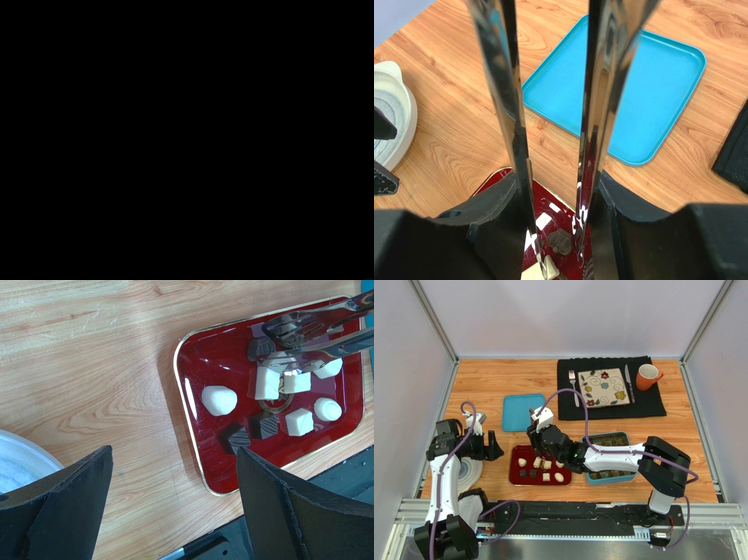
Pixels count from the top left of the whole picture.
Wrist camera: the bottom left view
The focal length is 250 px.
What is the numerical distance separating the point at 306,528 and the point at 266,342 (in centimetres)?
21.8

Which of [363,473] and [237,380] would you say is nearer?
[237,380]

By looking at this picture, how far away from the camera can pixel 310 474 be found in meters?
0.343

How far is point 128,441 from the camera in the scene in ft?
0.766

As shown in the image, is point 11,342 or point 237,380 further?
point 237,380

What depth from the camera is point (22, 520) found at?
0.059 meters

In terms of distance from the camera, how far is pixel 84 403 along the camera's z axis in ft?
0.697

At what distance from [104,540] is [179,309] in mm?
232

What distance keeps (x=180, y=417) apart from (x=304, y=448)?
15.8 centimetres

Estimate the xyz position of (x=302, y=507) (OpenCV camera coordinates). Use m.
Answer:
(0.033, 0.025, 0.073)

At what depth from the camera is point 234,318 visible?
25.8cm

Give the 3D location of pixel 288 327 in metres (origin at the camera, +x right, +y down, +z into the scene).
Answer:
(0.092, -0.084, 0.234)

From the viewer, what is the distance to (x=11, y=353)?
0.607 ft

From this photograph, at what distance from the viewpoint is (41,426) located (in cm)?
20.1

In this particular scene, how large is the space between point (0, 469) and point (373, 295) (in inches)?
10.42

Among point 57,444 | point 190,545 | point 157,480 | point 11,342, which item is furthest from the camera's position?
point 190,545

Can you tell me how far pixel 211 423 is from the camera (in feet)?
0.865
